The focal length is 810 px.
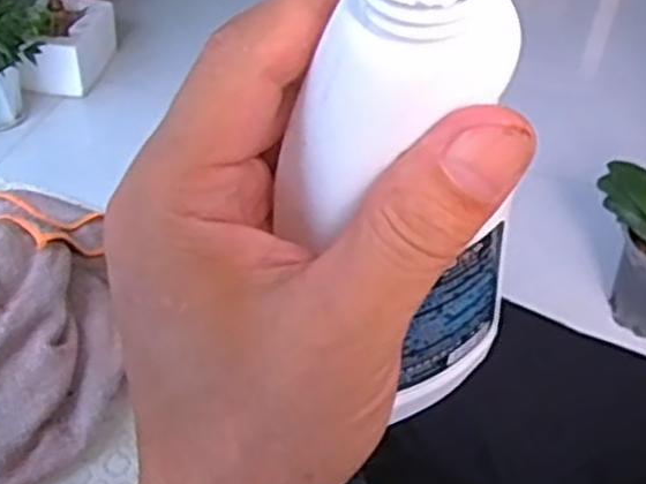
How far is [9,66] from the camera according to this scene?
161.8 cm

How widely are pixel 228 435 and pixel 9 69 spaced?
1.671 metres

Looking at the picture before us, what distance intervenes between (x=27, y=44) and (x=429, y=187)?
167.8cm

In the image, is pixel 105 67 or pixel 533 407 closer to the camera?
pixel 533 407

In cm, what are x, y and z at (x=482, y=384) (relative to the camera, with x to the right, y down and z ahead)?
(10.8, 9.7, 56.8)

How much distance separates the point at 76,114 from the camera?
72.39 inches

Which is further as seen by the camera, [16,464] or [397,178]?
[16,464]

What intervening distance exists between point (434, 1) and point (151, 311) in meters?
0.085

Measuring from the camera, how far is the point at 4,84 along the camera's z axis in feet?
5.514

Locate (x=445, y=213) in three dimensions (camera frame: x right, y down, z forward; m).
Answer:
(0.024, -0.006, 0.167)

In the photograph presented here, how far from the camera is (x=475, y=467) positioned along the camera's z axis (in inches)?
21.92

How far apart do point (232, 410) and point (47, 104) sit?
1.768 metres

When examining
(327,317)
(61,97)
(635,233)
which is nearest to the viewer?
(327,317)

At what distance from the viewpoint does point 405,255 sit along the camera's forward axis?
168 mm

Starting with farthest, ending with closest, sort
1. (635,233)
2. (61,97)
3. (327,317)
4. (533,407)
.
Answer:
(61,97)
(635,233)
(533,407)
(327,317)

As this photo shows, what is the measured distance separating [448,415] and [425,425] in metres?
0.023

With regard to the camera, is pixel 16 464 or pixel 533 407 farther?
pixel 533 407

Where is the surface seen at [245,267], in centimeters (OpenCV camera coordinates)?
(-1.7, 0.6, 17.8)

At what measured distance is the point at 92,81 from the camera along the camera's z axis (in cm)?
187.6

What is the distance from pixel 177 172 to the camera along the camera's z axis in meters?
0.173

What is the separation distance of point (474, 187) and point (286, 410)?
60mm

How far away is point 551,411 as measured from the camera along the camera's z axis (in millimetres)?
562

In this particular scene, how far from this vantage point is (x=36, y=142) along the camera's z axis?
1.694 metres
